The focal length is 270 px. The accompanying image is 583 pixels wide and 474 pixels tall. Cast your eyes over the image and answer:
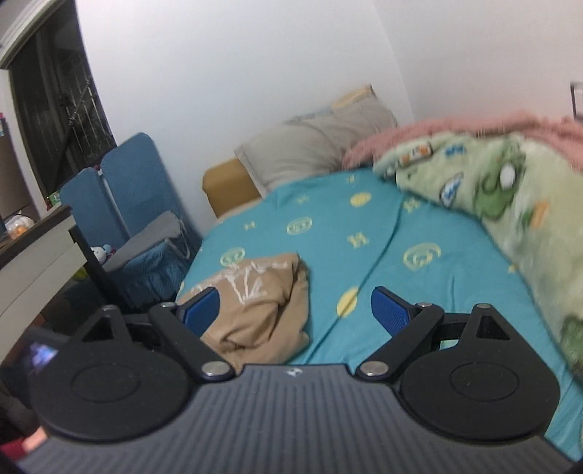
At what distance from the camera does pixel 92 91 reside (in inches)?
43.43

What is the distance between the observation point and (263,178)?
1.086 meters

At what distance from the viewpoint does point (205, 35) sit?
1.029 meters

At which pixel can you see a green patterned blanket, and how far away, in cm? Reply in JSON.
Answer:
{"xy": [510, 204], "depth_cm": 35.8}

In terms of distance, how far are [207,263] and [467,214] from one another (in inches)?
27.22

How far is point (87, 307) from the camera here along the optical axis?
101.7 cm

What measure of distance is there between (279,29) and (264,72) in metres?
0.239

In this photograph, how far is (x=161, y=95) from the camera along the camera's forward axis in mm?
1132

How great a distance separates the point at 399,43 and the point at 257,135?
32.41 inches

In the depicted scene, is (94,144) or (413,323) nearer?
(413,323)

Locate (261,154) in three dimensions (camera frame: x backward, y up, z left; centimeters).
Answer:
(-109.0, 29.5, 14.3)

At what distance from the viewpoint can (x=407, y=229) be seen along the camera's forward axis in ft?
1.857

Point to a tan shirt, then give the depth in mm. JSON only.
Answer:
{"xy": [255, 303], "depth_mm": 407}

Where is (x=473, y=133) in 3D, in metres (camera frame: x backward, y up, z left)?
(-0.566, 0.242, -0.463)

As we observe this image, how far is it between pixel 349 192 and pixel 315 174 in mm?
229

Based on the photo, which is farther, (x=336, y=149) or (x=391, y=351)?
(x=336, y=149)

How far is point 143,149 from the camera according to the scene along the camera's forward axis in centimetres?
120.6

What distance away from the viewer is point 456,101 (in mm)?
841

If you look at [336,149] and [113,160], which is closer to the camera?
[336,149]
